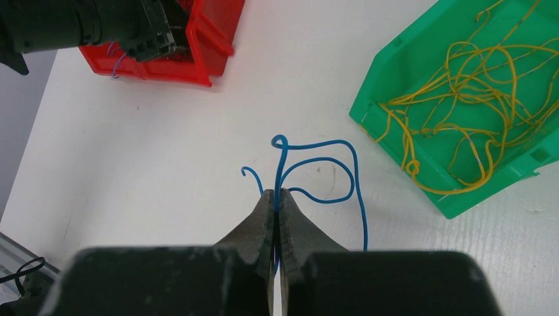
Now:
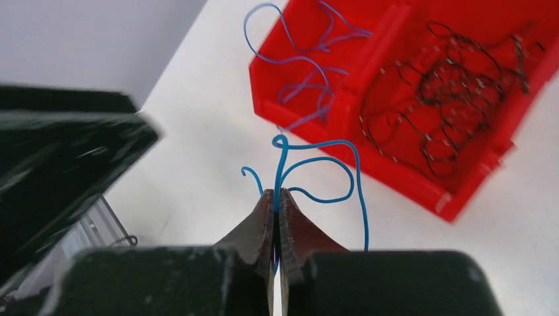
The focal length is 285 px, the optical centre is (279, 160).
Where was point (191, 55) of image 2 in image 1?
[59, 84]
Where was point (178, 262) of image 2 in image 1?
on the gripper
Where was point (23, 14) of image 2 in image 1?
out of view
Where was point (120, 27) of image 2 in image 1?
out of view
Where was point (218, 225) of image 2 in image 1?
[108, 201]
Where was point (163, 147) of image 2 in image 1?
[53, 165]
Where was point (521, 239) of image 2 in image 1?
[291, 99]
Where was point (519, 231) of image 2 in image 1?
[289, 95]
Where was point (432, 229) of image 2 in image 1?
[243, 121]
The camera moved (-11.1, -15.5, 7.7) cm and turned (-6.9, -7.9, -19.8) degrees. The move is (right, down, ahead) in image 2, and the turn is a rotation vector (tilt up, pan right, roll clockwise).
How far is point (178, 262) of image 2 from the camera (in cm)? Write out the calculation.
Same point in image 1: it moves with the camera, so can't triangulate
Depth ~ 3.2 cm
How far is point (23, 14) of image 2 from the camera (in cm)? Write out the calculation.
Same point in image 1: out of view, so can't triangulate
Depth ~ 39.2 cm
